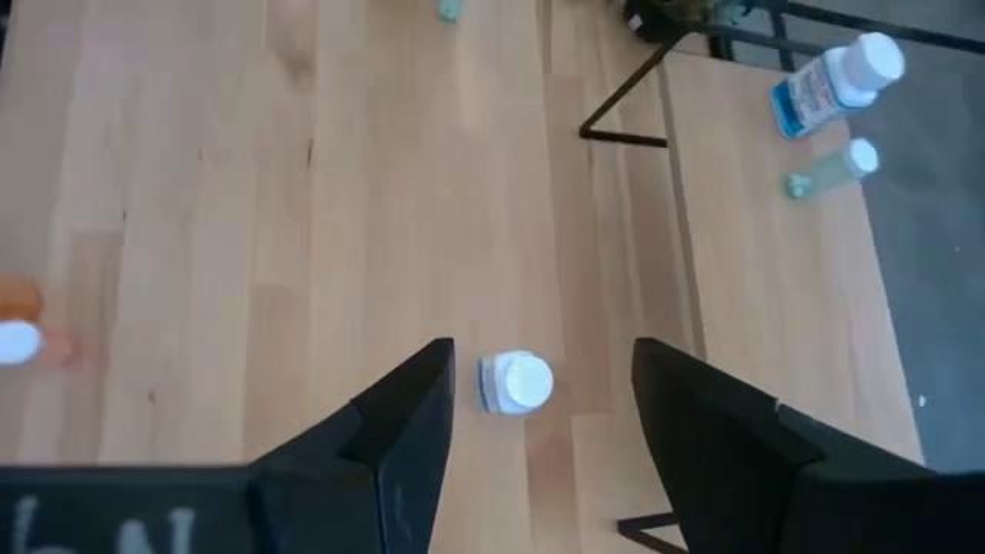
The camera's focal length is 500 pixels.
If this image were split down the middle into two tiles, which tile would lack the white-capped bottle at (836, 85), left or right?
left

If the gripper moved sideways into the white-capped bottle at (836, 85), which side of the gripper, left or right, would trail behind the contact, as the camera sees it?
left

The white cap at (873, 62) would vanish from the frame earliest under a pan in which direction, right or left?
left

